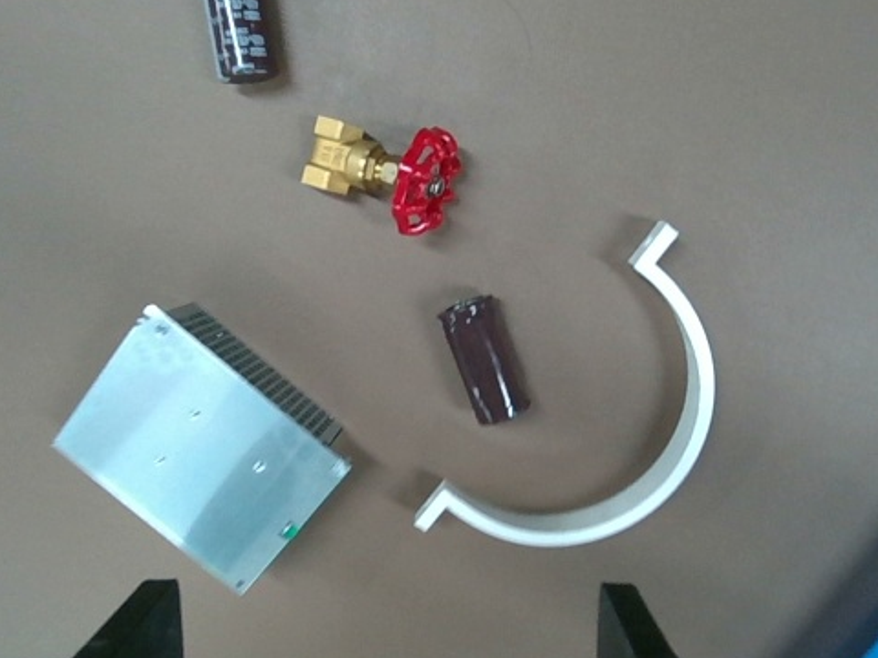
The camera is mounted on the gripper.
What is the distance that the fingertips are from the dark brown cylindrical electrolytic capacitor at (474, 326)? In inches, please. Tell me briefly. Close to 8.2 in.
